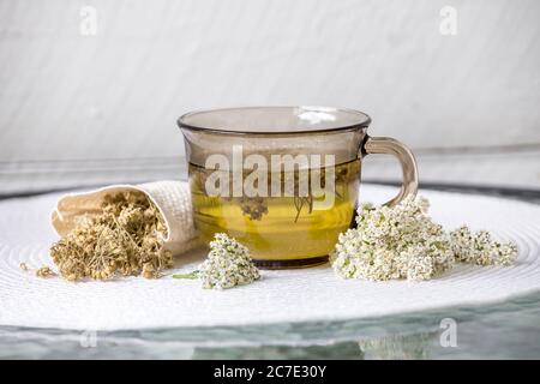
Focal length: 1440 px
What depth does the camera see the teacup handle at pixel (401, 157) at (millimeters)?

704 mm

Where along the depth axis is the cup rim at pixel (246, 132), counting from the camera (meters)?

0.661 m

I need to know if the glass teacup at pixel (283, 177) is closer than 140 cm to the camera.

Yes

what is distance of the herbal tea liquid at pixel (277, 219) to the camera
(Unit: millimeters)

667 mm

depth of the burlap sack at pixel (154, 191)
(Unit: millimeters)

700 mm

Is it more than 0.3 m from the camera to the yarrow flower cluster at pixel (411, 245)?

Yes

